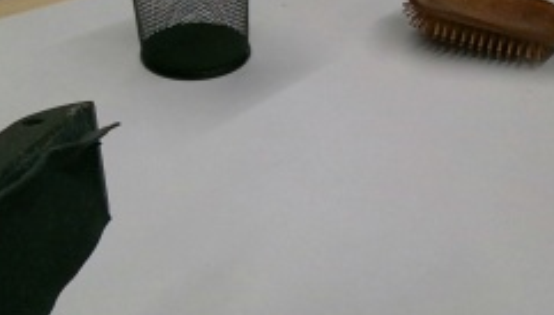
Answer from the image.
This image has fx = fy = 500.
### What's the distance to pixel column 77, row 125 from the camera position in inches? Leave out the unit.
3.5

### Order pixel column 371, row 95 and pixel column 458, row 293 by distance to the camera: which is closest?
pixel column 458, row 293

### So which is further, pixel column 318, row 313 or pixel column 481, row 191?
pixel column 481, row 191

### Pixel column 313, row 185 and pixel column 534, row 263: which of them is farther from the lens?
pixel column 313, row 185

